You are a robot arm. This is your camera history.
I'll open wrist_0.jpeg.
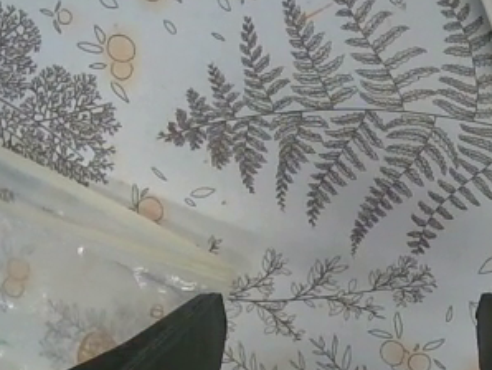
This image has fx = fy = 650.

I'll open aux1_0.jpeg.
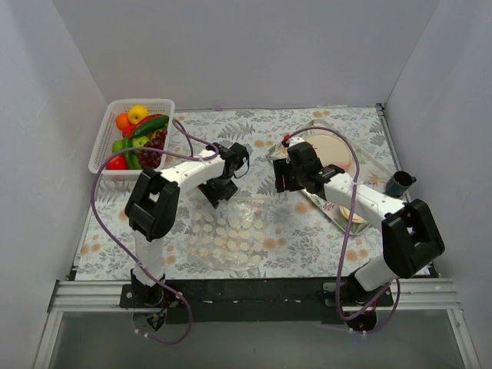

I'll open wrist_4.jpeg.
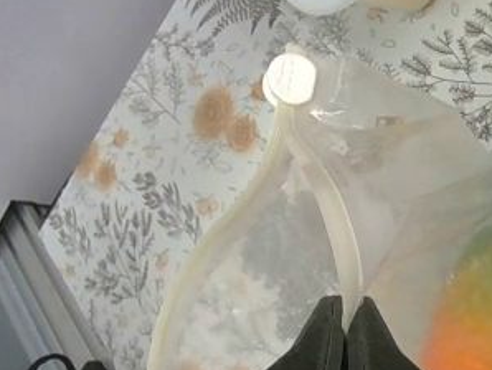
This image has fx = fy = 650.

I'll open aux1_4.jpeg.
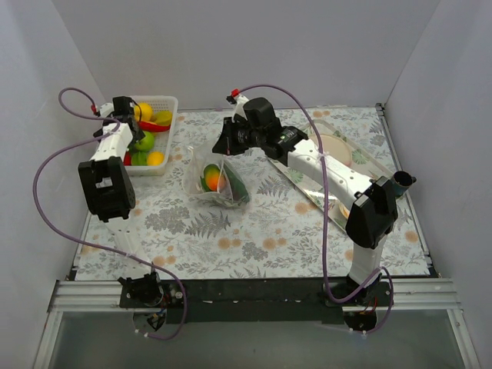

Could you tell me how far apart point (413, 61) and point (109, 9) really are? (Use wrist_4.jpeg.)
The distance is about 32.1cm.
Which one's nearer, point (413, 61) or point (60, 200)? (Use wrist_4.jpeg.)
Point (413, 61) is in front.
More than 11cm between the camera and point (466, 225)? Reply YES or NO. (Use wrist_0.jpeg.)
YES
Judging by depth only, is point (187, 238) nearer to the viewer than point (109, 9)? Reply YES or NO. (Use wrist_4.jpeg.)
YES
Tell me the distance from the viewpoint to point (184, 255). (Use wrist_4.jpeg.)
Point (184, 255) sits about 54.4cm away.
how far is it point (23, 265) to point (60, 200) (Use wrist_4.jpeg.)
That's roughly 8.4cm.
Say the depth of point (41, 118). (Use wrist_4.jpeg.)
Maybe 67.3cm.
